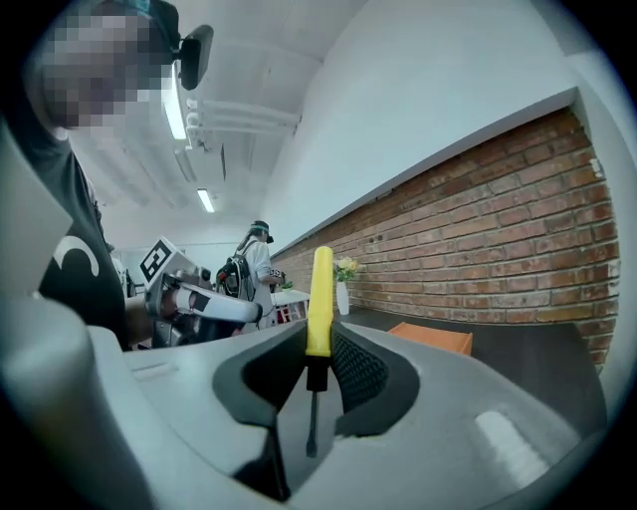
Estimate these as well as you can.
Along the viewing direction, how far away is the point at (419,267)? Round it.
65 centimetres

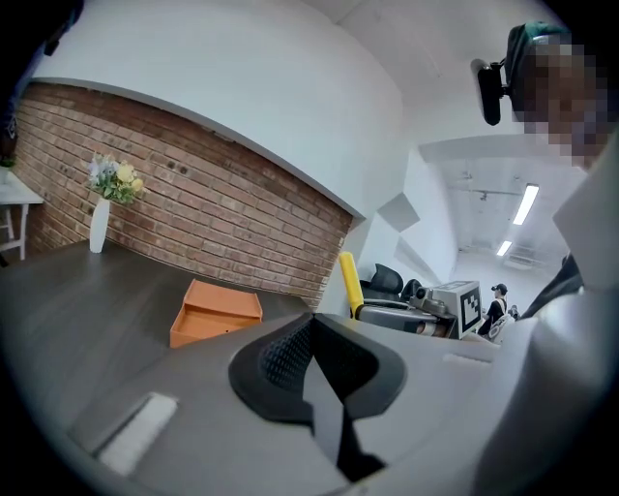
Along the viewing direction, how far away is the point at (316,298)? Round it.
104 centimetres

